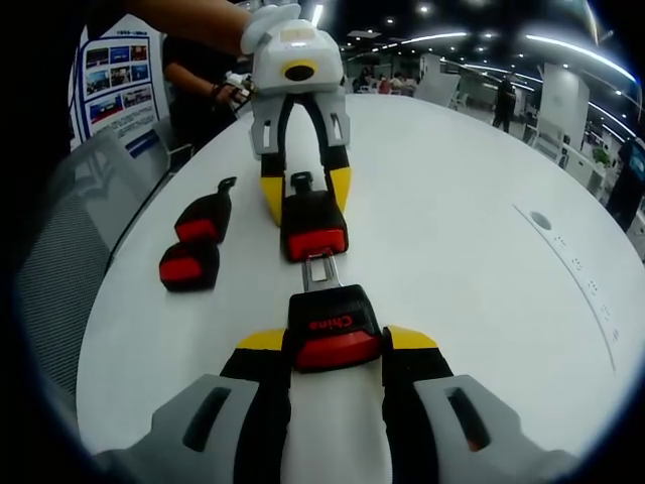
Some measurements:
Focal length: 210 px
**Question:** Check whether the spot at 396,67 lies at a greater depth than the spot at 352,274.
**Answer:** Yes

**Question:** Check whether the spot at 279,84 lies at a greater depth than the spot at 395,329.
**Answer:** Yes

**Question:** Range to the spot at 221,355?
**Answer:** 4.3 inches

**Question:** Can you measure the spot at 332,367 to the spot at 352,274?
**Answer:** 2.9 inches

